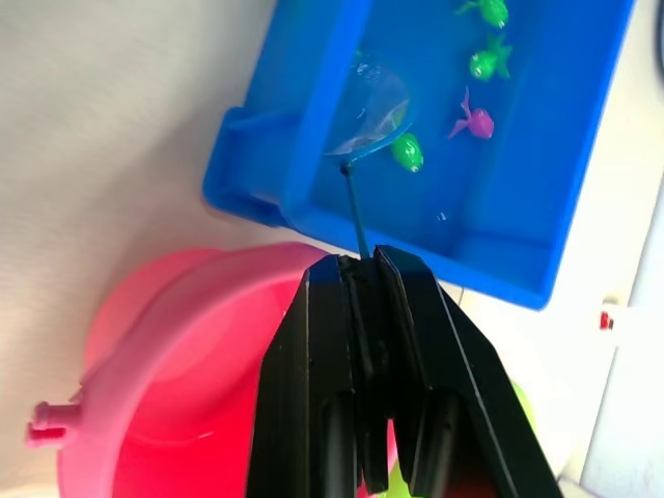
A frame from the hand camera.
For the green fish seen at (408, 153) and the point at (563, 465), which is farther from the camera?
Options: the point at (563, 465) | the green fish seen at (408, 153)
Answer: the point at (563, 465)
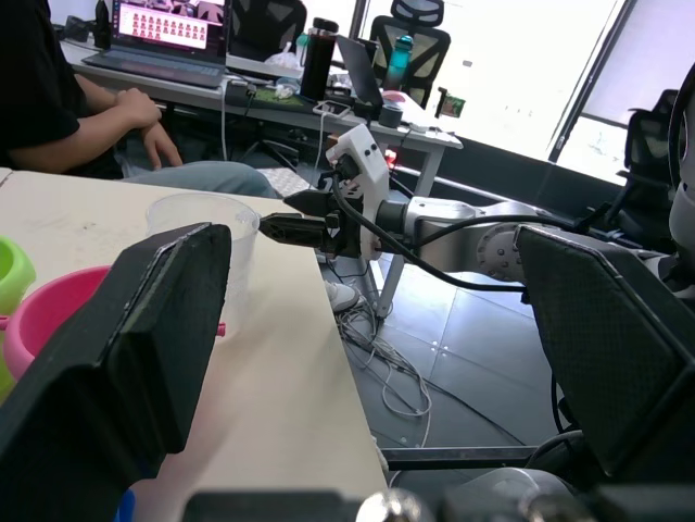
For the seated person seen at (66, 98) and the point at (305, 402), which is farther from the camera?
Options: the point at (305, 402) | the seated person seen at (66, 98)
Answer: the seated person seen at (66, 98)
